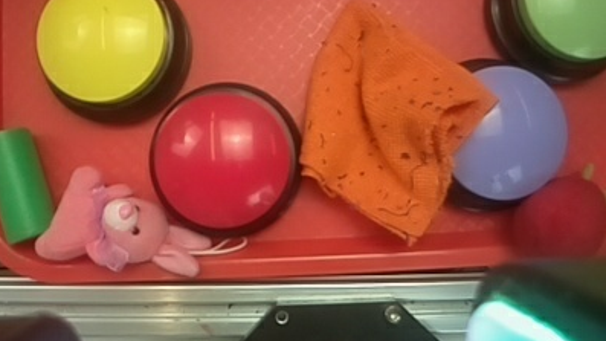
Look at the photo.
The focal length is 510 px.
<question>Grasp planning: width of the orange cloth located at 388,120? Give it in centimetres. Digits only.</question>
<answer>9.0</answer>
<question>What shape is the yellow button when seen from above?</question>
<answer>The yellow button is round.</answer>
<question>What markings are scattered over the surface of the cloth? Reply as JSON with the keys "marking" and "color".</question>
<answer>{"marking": "small specks", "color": "dark brown"}</answer>
<question>How far from the camera would you say the bluish-lavender button located at 518,129 is? Give it in centimetres. Digits only.</question>
<answer>25.8</answer>
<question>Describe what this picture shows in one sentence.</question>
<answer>A red tray holds several round colored buttons with black bases, an orange cloth, a pink plush toy, a green object and a round dark red object, with a metal rail below.</answer>
